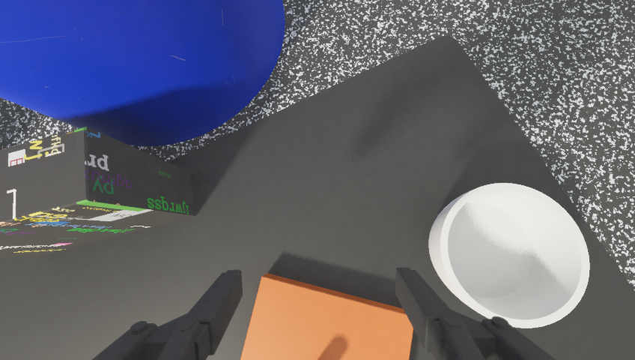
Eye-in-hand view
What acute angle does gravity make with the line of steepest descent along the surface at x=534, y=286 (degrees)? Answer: 11
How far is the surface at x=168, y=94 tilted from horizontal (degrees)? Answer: 89
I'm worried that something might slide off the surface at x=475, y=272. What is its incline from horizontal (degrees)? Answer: 0
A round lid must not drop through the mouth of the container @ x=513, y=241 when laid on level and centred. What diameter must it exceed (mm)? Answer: 77
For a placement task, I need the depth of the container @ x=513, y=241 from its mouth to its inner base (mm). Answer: 34
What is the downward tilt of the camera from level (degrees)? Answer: 77
